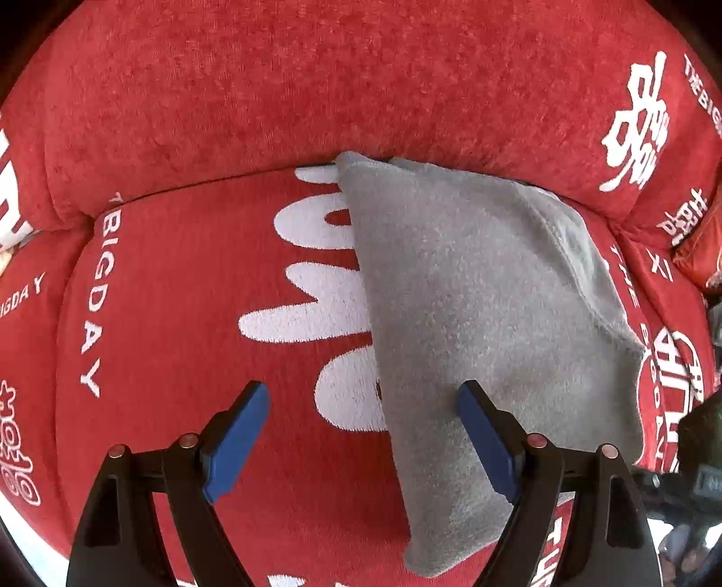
Depth reading at the spot at pixel (x=414, y=310) (inches)?
Approx. 5.8 in.
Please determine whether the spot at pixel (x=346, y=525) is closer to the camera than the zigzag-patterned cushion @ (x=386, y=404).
Not visible.
Find a back cushion and give the pixel.
(x=271, y=90)
Where in the image can you see the red sofa seat?
(x=190, y=316)
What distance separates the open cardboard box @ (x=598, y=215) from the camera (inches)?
Not visible.
What's the depth of the spot at pixel (x=405, y=484) in this frame (inches)?
Approx. 4.8 in.
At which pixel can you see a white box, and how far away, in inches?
Not in this picture.
